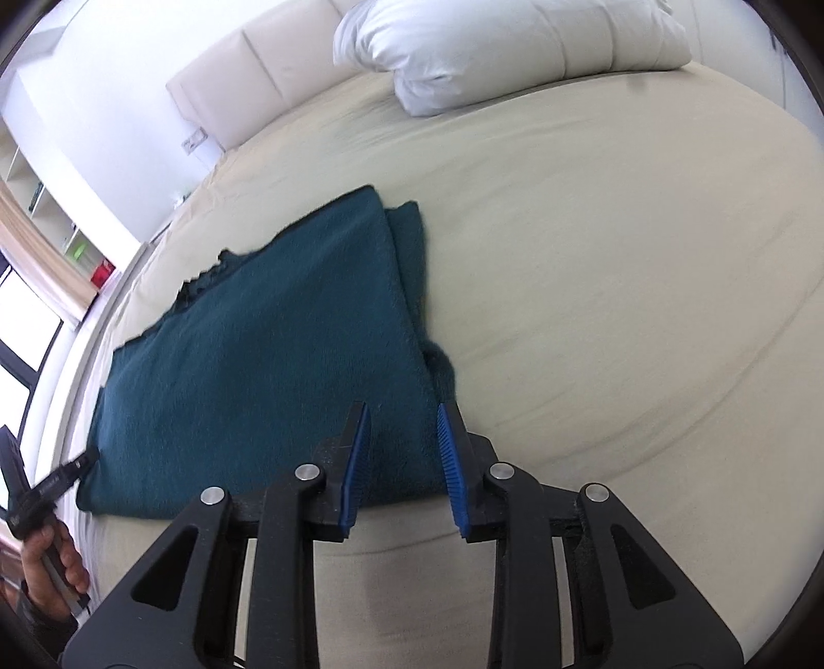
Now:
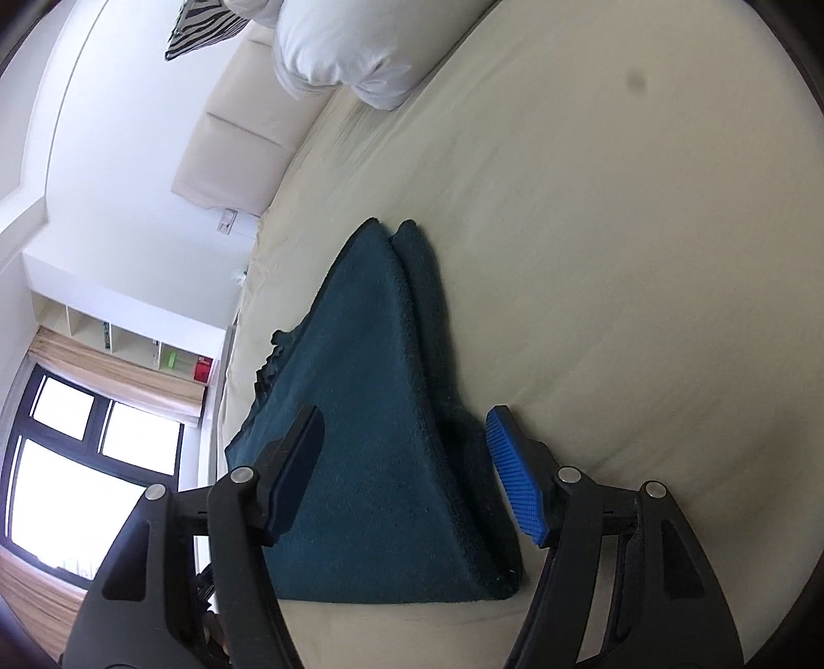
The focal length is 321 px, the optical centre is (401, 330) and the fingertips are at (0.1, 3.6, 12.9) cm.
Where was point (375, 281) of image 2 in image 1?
[360, 235]
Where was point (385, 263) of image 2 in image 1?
[376, 225]
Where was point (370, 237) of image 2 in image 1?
[366, 201]
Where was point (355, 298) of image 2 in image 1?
[332, 241]
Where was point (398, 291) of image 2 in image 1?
[387, 249]
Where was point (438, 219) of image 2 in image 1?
[439, 212]
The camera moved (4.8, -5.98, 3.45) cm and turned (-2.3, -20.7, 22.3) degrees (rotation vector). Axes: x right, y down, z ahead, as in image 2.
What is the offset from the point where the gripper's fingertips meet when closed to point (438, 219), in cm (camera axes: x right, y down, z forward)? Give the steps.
Same point in image 1: (439, 212)
Lens distortion: small
Corrected for the turn = (439, 212) rotated by (2.3, 20.7, -22.3) degrees = (507, 156)
Parallax in x = 507 − 438 = 69 px
Pixels from centre = 507 − 401 = 106 px
Depth = (focal length × move right − pixels from centre × move ahead) / parallax = (321 × 4.8 − 106 × 3.45) / 69 = (1540.8 − 365.7) / 69 = 1175.1 / 69 = 17.0 cm
Right of the camera ≈ 2.1 cm
Down from the camera ≈ -6.2 cm
Offset = (right, down, depth) − fingertips = (2.1, -6.2, 17.0) − (0.1, 3.6, 12.9) = (2.0, -9.8, 4.1) cm
If I closed now, would that point be between the fingertips? no
